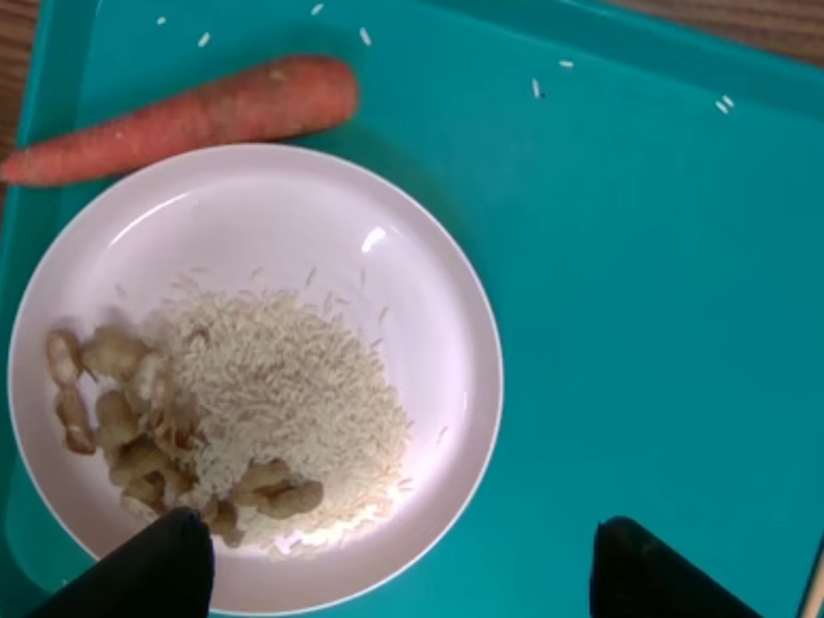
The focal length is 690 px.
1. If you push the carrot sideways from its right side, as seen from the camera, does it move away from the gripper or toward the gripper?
away from the gripper
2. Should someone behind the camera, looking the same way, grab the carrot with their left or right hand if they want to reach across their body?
right
